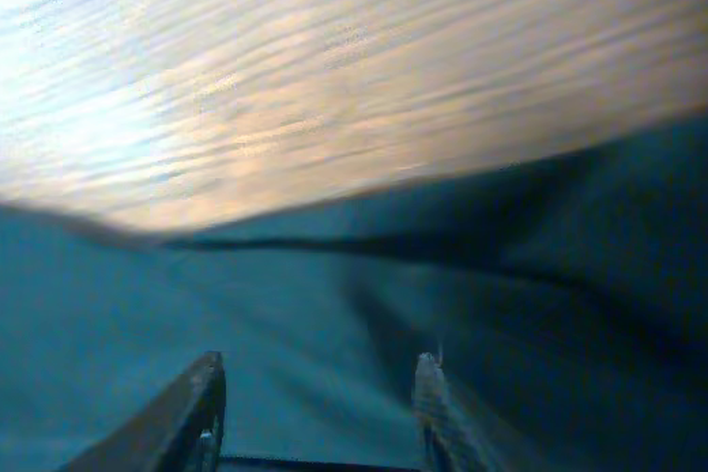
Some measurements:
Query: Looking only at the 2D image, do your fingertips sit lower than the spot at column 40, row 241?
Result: yes
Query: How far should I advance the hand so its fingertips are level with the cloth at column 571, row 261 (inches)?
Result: approx. 1.4 inches
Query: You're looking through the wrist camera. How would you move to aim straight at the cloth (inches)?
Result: 2.8 inches to the right and 0.4 inches up
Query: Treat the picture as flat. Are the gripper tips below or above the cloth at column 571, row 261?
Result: below
